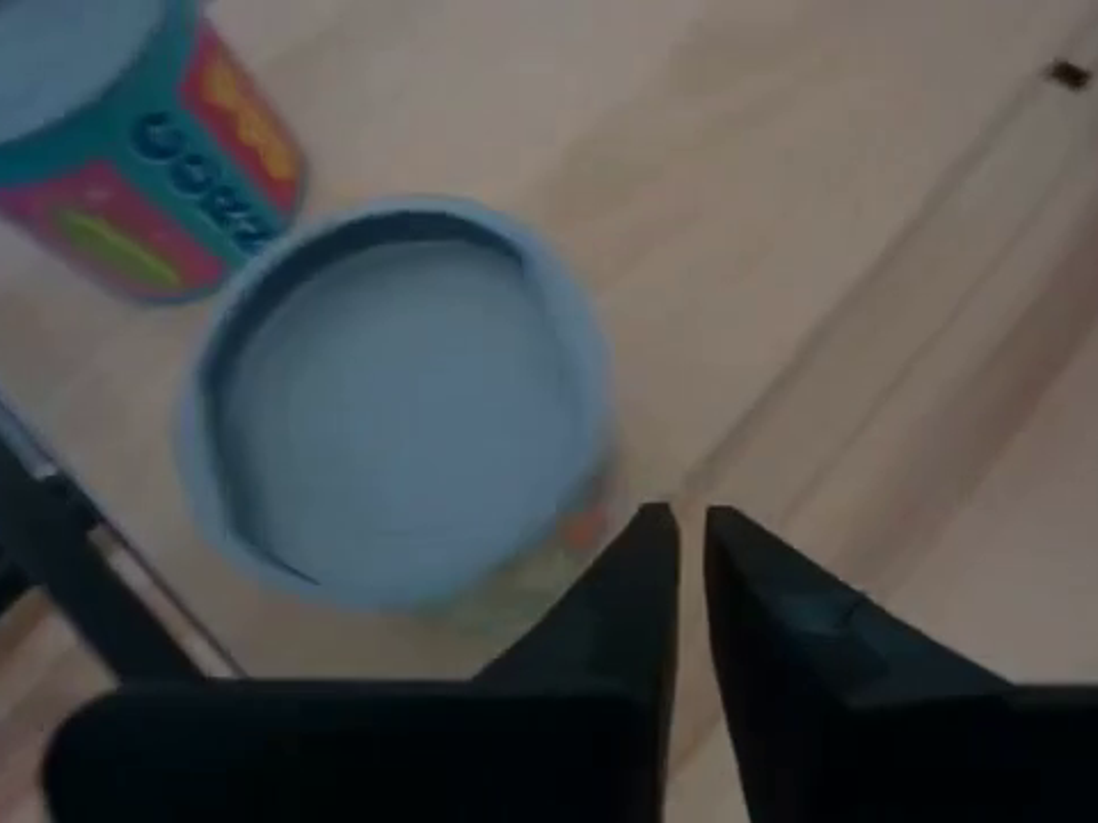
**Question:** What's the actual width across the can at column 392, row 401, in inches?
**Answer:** Roughly 2.6 inches.

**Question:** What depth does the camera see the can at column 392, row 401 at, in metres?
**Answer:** Roughly 0.119 metres.

